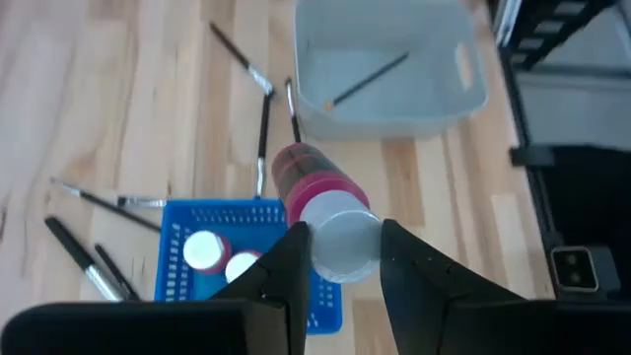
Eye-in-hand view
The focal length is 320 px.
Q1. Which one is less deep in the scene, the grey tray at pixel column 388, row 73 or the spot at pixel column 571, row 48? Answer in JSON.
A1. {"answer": "grey tray at pixel column 388, row 73"}

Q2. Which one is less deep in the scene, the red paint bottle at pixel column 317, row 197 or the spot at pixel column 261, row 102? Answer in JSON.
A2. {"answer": "red paint bottle at pixel column 317, row 197"}

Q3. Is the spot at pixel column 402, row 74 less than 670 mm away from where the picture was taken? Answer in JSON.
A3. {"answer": true}

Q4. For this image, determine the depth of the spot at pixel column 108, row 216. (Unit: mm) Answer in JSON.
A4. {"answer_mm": 323}

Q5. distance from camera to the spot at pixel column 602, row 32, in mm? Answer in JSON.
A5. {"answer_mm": 1721}

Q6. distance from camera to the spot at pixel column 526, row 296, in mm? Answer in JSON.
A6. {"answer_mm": 354}

